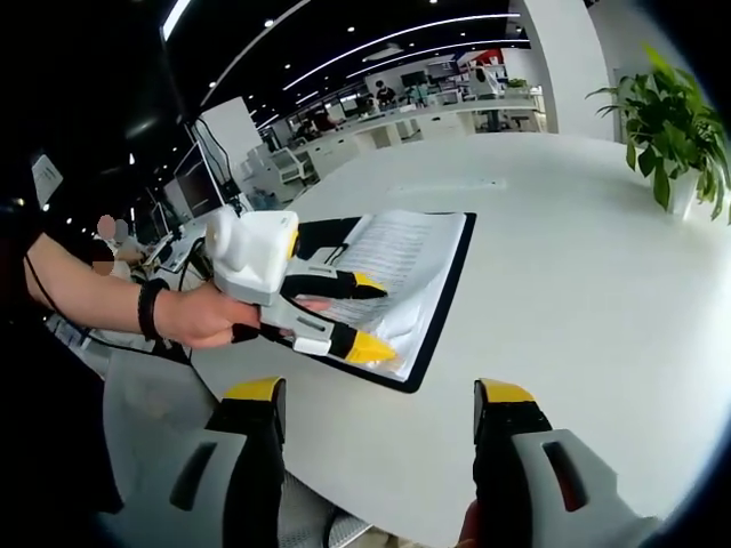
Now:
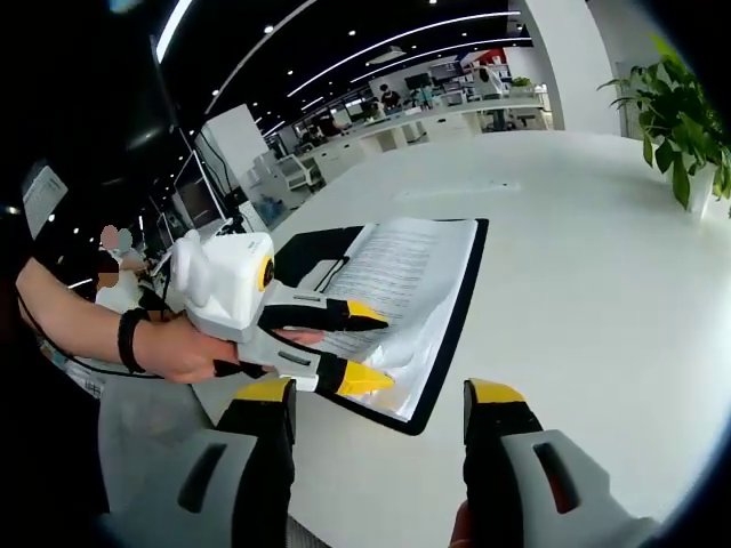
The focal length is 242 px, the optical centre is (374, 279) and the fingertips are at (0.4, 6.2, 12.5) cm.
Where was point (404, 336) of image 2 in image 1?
[402, 309]
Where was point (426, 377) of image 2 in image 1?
[420, 343]
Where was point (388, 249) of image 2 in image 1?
[385, 237]
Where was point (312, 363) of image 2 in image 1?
[326, 329]
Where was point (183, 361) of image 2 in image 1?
[205, 324]
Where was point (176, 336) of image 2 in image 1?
[200, 301]
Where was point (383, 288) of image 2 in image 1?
[380, 270]
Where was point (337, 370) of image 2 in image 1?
[347, 337]
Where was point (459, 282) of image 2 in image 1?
[449, 266]
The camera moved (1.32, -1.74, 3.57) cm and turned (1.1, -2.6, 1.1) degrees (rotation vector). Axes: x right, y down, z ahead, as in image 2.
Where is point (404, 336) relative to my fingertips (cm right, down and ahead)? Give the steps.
In image 1: (402, 309)
Lens distortion: small
Without the rotation = (402, 309) rotated by (-1.1, 2.6, -1.1) degrees = (414, 313)
Shift in y = 313 − 336 = -23 px
Pixels from centre = 313 − 279 = 34 px
Depth = (focal length × move down − pixels from centre × move ahead) / shift = (242 × (-1.74) − 34 × 3.57) / (-23) = (-421.08 − 121.38) / (-23) = -542.46 / (-23) = 23.6 cm
Right of the camera ≈ 3.0 cm
Down from the camera ≈ 5.7 cm
From the fingertips = (right, down, depth) − fingertips = (3.0, 5.7, 23.6) − (0.4, 6.2, 12.5) = (2.6, -0.5, 11.1) cm
Would the fingertips close on that exact spot? no
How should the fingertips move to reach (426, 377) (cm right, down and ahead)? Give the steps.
In image 1: (420, 343)
Lens distortion: too large to triangulate
Estimated depth ≈ 19.6 cm
Right of the camera ≈ 4.5 cm
Down from the camera ≈ 8.6 cm
From the fingertips = (right, down, depth) − fingertips = (4.5, 8.6, 19.6) − (0.4, 6.2, 12.5) = (4.1, 2.4, 7.1) cm
Would the fingertips close on that exact spot? no
